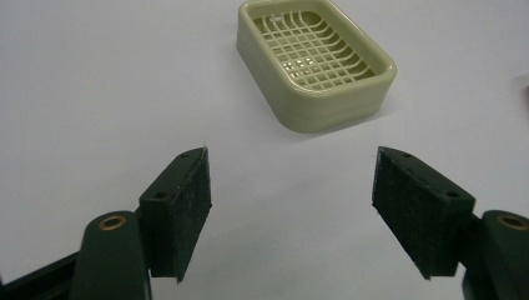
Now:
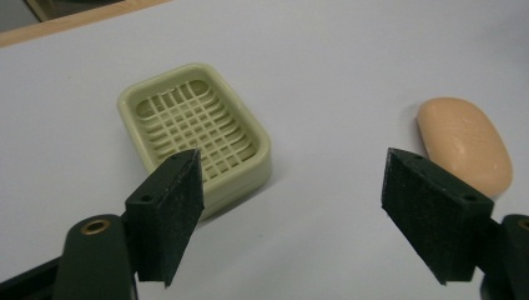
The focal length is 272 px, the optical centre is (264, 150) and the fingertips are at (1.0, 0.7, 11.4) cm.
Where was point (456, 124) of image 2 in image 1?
out of view
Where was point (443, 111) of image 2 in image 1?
out of view
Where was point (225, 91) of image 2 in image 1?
[344, 20]
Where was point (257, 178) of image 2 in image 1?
[371, 102]
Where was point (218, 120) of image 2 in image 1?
[332, 48]
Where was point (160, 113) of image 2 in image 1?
[273, 32]
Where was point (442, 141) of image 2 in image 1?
out of view
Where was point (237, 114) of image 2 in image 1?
[355, 42]
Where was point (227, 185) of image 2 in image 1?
[342, 98]
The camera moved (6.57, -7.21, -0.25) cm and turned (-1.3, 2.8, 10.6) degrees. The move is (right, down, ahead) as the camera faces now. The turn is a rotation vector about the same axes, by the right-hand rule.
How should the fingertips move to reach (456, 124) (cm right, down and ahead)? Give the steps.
Same point in image 1: out of view, so can't triangulate
Depth ≈ 21.3 cm
Right of the camera ≈ 15.2 cm
Down from the camera ≈ -2.0 cm
From the fingertips = (right, down, depth) - fingertips = (15.2, -2.0, 21.3) - (1.0, 0.7, 11.4) = (14.2, -2.7, 9.9) cm
Is that point where the fingertips would close? no
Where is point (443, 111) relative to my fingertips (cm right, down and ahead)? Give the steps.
Same point in image 1: out of view, so can't triangulate
Depth ≈ 22.2 cm
Right of the camera ≈ 14.8 cm
Down from the camera ≈ -3.2 cm
From the fingertips = (right, down, depth) - fingertips = (14.8, -3.2, 22.2) - (1.0, 0.7, 11.4) = (13.8, -3.9, 10.8) cm
Is that point where the fingertips would close? no
